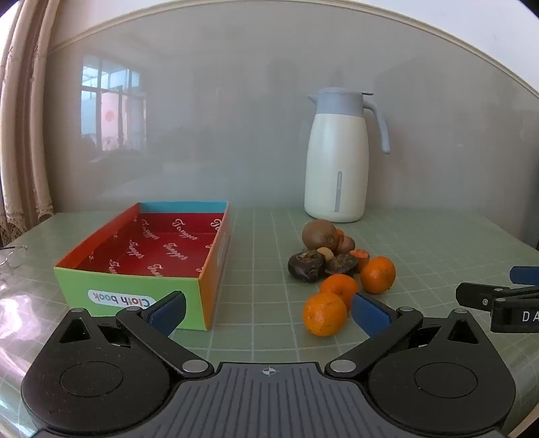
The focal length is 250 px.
Measured from the camera, the brown kiwi @ (319, 233) is 337mm away.
For the colourful box @ (154, 250) versus the white thermos jug @ (337, 154), closer to the camera is the colourful box.
The breadth of the brown kiwi @ (319, 233) is about 50mm.
The brown kiwi @ (319, 233) and the colourful box @ (154, 250) are 243mm apart.
